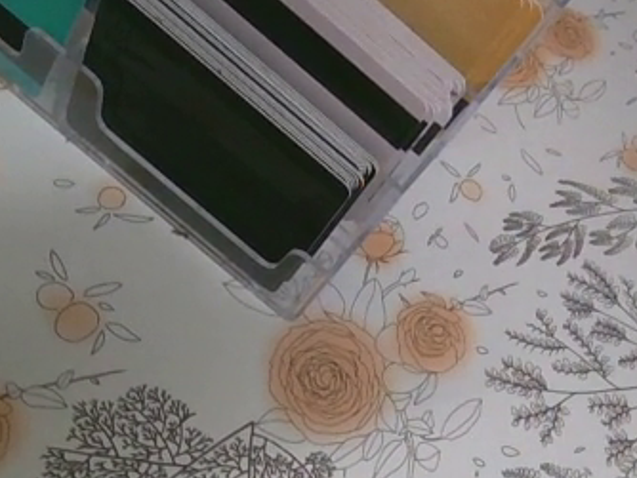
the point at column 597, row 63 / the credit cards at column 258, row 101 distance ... 20.4 centimetres
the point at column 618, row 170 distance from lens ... 31.9 centimetres
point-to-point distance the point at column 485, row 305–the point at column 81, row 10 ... 16.3 centimetres
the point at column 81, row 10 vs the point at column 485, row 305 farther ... the point at column 485, row 305
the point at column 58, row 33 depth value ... 23.3 centimetres
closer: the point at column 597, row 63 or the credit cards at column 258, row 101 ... the credit cards at column 258, row 101
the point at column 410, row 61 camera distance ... 20.0 centimetres
